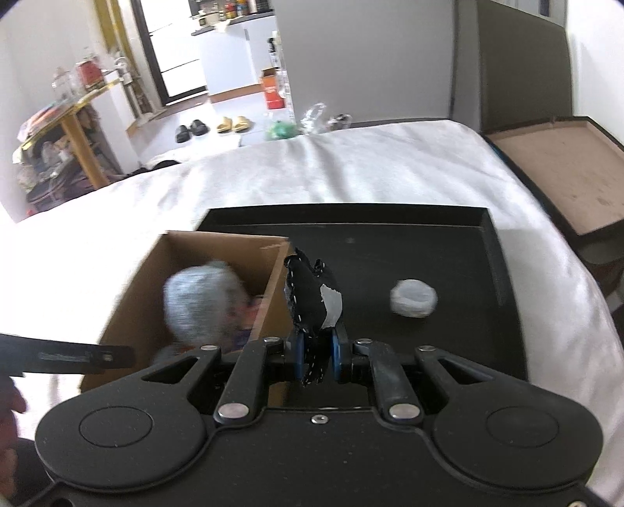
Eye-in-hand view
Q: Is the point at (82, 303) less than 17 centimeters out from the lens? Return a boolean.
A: False
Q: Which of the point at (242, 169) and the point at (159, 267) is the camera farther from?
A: The point at (242, 169).
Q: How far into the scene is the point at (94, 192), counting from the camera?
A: Approx. 61.5 centimeters.
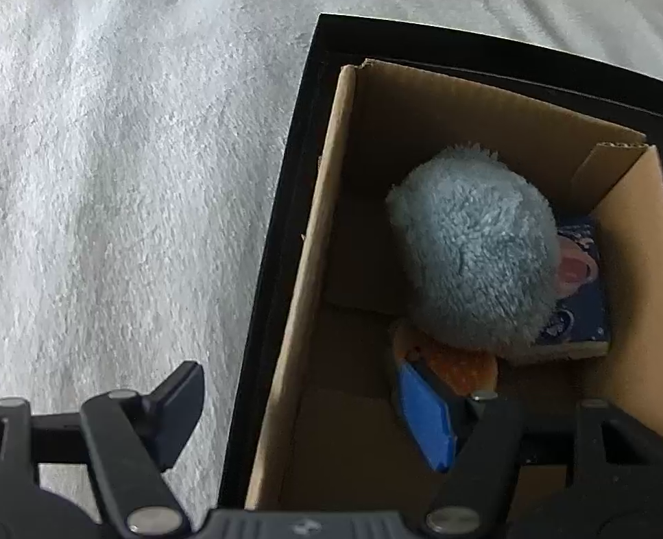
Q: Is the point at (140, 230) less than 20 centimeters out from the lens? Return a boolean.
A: False
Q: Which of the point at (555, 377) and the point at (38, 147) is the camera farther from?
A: The point at (38, 147).
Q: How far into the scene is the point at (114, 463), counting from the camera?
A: Approx. 7.3 centimeters.
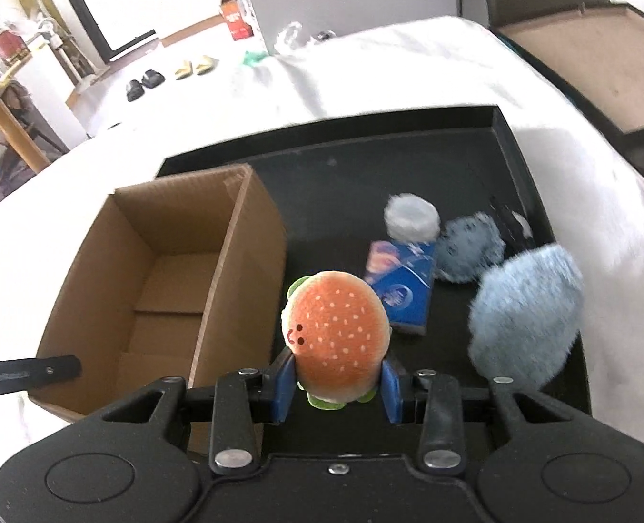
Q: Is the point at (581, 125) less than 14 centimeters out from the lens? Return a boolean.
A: False
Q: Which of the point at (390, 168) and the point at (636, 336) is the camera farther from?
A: The point at (390, 168).
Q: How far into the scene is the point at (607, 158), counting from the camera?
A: Approx. 27.9 centimeters.
